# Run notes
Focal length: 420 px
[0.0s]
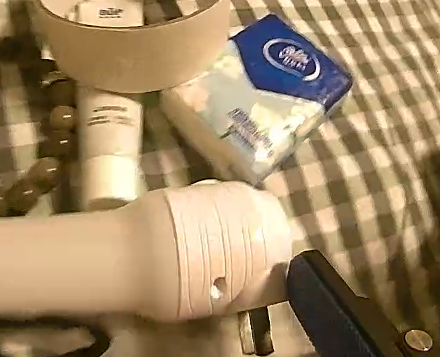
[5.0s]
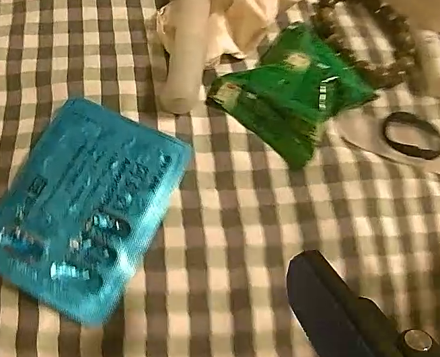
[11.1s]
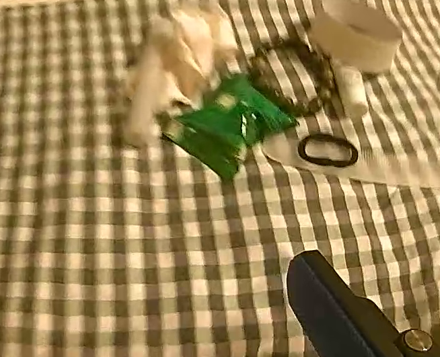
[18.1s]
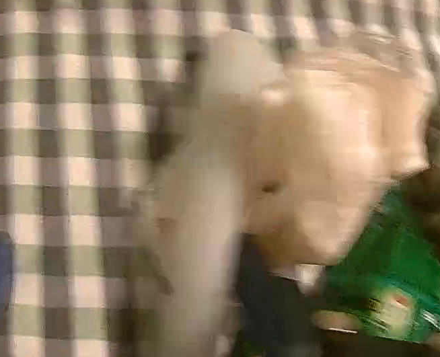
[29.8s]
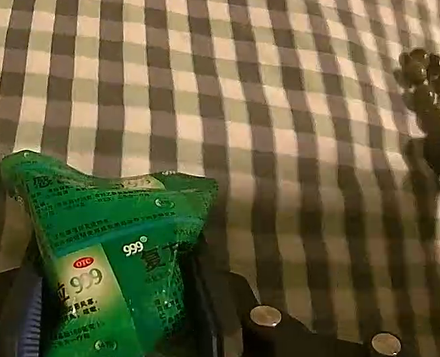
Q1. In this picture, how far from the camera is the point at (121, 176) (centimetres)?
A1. 11.8 centimeters

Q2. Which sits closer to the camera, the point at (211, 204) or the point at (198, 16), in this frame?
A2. the point at (211, 204)

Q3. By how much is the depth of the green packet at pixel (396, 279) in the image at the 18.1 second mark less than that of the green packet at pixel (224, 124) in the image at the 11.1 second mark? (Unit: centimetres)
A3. 16.3 centimeters

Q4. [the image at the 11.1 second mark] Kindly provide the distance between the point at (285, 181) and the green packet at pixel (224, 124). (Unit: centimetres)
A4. 5.6 centimeters

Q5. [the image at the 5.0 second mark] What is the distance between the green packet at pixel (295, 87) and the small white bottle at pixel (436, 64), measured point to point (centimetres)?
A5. 10.4 centimeters

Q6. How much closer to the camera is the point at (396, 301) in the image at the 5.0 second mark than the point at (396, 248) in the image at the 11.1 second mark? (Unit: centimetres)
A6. 7.4 centimeters

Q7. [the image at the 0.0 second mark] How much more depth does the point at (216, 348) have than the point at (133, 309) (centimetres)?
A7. 2.5 centimeters

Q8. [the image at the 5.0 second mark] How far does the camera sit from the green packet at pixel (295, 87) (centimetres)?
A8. 20.2 centimeters

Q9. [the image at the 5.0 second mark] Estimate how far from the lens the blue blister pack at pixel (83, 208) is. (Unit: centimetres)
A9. 17.1 centimeters

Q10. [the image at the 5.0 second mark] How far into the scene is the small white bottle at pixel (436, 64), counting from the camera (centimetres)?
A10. 22.5 centimeters

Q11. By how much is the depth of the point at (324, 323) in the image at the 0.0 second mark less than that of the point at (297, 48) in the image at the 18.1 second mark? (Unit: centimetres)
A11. 5.0 centimeters

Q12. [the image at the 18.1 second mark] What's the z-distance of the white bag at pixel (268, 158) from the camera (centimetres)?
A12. 10.6 centimeters

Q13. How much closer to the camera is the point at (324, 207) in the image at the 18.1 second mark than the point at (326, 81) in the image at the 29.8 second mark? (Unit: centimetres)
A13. 5.4 centimeters

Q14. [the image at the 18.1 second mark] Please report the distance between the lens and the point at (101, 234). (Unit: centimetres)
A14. 11.6 centimeters

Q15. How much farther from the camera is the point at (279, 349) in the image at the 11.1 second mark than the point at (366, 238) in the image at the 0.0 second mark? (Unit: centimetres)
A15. 5.3 centimeters

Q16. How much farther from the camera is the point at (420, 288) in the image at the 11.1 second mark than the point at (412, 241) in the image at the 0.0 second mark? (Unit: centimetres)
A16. 7.2 centimeters

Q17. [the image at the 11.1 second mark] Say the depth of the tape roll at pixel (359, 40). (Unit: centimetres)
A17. 29.9 centimeters

